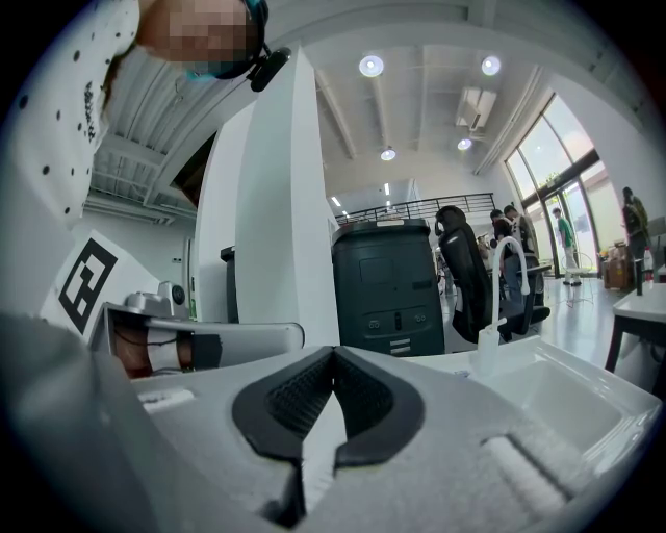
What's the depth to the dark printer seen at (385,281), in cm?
It's 69.8 cm away.

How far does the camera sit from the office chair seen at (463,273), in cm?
77.3 cm.

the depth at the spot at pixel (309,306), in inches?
Around 14.3 in.

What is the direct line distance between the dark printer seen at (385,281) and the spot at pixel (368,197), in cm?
~587.8 cm

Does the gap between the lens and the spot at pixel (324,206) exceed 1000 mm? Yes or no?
No

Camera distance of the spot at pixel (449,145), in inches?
That's 161.6 in.

